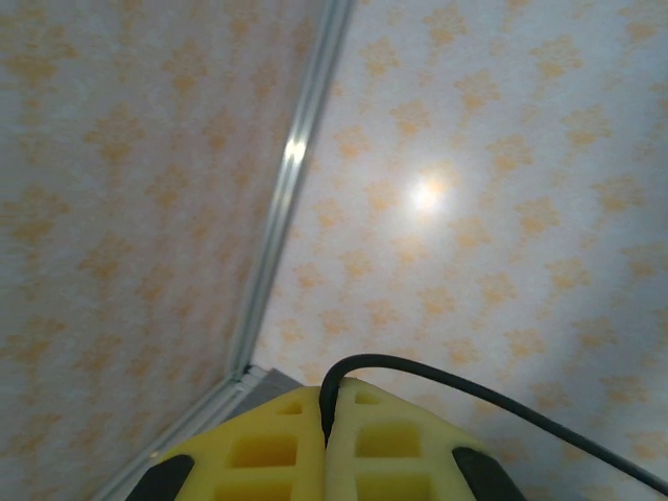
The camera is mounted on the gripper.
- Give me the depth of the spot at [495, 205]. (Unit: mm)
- 575 mm.
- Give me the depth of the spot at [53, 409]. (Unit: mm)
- 423 mm.
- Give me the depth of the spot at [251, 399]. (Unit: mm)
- 730 mm.
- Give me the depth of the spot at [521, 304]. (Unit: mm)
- 601 mm.
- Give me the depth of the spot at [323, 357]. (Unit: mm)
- 767 mm.
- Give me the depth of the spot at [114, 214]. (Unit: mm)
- 384 mm.
